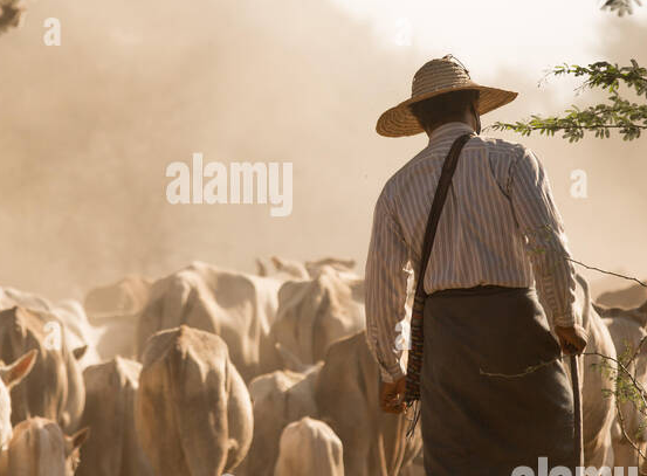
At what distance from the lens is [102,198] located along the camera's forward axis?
52635 millimetres

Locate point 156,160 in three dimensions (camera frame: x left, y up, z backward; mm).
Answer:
(6336, 2924, -55776)

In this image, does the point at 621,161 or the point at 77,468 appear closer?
the point at 77,468

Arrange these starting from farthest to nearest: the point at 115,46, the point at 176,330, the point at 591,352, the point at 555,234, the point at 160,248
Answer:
1. the point at 115,46
2. the point at 160,248
3. the point at 176,330
4. the point at 591,352
5. the point at 555,234

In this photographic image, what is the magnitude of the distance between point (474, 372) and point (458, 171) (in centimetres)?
87

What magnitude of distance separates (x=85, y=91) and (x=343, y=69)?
11.0m

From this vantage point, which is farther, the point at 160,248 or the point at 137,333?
the point at 160,248

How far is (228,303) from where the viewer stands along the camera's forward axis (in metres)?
16.7

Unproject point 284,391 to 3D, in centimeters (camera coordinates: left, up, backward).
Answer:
(31, -121, -1171)

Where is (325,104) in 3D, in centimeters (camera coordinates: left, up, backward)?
(-8, 533, -5929)

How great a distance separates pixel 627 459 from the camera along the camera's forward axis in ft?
33.1

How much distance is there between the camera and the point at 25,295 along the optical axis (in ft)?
53.2

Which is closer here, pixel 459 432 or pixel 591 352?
pixel 459 432

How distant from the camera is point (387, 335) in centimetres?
651

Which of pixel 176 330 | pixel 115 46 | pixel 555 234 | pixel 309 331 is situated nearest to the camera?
pixel 555 234

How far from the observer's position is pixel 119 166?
181 feet

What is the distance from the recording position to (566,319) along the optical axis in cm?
629

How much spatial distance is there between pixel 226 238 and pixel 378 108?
11500 mm

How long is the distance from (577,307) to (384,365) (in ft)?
2.88

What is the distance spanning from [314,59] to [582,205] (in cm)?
1808

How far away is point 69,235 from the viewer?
49524 mm

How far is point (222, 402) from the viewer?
10.2 m

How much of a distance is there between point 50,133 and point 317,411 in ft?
156
